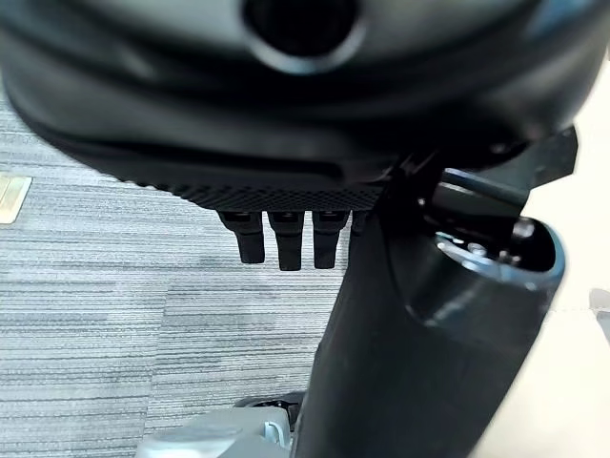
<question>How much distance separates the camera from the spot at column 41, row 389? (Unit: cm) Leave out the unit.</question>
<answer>54.3</answer>
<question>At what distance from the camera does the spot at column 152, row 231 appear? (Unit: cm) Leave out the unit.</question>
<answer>65.7</answer>
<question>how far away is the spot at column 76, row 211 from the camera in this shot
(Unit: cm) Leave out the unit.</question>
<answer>65.3</answer>
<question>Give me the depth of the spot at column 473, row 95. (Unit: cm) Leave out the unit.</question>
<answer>5.1</answer>
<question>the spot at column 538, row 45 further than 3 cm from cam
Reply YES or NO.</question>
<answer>YES.</answer>
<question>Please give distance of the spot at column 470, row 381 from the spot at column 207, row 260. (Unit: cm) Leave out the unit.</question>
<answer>65.3</answer>
